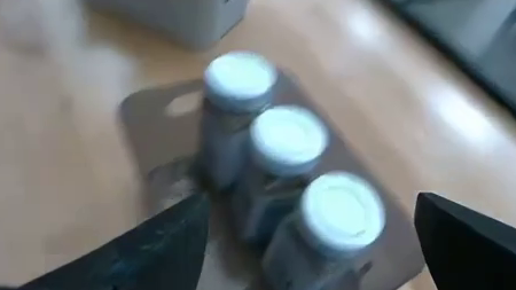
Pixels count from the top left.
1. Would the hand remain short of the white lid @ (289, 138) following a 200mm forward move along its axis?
no
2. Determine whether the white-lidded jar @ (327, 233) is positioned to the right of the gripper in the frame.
yes
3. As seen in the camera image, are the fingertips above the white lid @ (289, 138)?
no
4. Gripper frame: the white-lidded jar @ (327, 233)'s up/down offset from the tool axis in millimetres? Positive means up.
-51
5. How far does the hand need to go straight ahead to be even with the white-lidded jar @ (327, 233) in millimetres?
67
